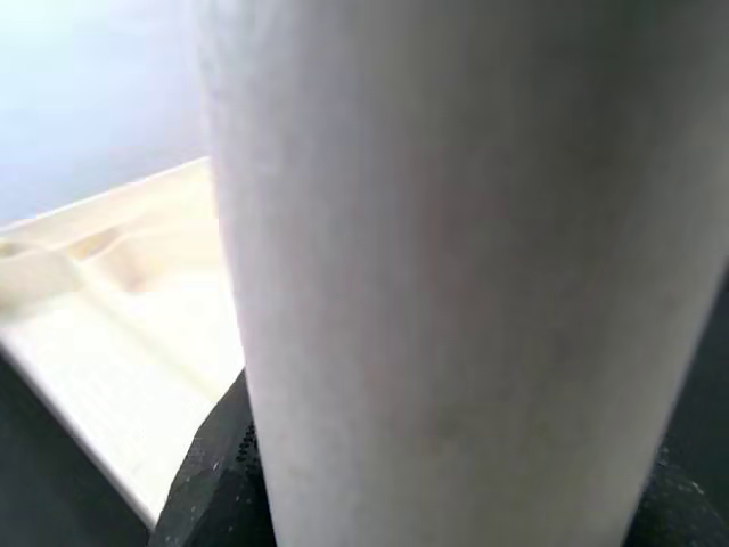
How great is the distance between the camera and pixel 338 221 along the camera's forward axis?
45mm

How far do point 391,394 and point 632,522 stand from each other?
40mm

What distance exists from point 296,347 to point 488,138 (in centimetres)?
3.0

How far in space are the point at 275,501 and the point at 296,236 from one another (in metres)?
0.038

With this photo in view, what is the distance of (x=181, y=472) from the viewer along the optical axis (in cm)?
6.3

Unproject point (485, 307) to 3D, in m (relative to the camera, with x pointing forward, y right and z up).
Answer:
(0.045, 0.012, -0.004)

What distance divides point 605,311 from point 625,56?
24mm

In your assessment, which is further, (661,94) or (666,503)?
(666,503)

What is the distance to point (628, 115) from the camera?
3.9 centimetres

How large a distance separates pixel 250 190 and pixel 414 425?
3.1cm

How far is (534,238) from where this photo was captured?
0.140 ft

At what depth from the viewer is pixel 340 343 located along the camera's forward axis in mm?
49

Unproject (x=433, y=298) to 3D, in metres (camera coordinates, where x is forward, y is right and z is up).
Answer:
(0.045, 0.007, -0.003)

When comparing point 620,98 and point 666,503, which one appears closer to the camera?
point 620,98

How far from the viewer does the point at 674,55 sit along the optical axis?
1.48 inches

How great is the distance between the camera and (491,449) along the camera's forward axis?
5.2cm

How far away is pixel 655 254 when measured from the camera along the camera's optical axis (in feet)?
0.149

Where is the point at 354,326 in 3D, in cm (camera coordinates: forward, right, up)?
(4.8, -0.1, -0.6)

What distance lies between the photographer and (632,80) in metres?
0.038

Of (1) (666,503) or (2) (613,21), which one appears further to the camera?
(1) (666,503)
